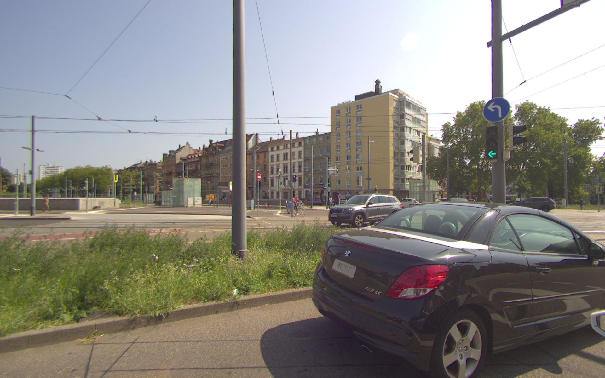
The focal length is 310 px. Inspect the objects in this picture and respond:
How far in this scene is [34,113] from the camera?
23044 millimetres

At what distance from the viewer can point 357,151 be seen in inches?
2762

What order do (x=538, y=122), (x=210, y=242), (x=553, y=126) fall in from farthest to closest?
(x=553, y=126) > (x=538, y=122) > (x=210, y=242)

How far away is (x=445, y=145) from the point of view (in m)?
59.0

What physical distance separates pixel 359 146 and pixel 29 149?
2276 inches

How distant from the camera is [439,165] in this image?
62544 millimetres

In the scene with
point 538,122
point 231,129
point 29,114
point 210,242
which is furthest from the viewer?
point 538,122

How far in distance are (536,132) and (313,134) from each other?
151ft

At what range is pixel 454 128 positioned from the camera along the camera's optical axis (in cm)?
6698

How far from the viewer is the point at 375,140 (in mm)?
66883

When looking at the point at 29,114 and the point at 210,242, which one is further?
the point at 29,114

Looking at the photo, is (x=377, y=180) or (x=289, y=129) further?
(x=377, y=180)

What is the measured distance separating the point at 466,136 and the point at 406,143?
38.8ft

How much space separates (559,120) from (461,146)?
22425 mm

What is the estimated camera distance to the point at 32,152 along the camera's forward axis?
23.0m

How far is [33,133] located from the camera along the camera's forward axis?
2308 cm

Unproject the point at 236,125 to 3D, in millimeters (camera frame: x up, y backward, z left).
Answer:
(1222, -5980, 1325)

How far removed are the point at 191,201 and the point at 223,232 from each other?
41323mm

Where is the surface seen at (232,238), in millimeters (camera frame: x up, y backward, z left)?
(-868, -5978, 1394)

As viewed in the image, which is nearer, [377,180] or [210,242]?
[210,242]

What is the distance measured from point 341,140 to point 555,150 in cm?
4081

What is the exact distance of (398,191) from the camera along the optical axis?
2693 inches

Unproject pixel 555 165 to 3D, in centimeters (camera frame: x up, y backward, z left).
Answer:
(451, -5589, -4515)
